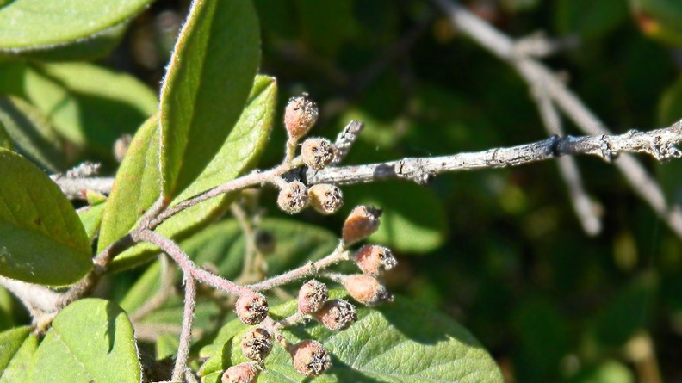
i need the depth for the unripe fruit located at (366, 289)
a. 92 millimetres
b. 176 millimetres
b
i need the depth for the thin twig located at (185, 329)
a. 171 millimetres
b. 99 millimetres
a
i need the depth for the point at (238, 256)
a. 462 millimetres
b. 232 millimetres
b
i need the depth for the berry cluster
a. 92 millimetres
b. 170 millimetres
c. 50 millimetres
b
i need the depth for the point at (190, 86)
a. 322 millimetres
b. 175 millimetres
b
i need the depth for the point at (241, 158)
a. 190 millimetres
b. 92 millimetres
a
What's the depth to the point at (73, 328)?
a. 179 millimetres
b. 94 millimetres
a
The unripe fruit located at (366, 289) to the berry cluster located at (311, 289), how far?
9 millimetres
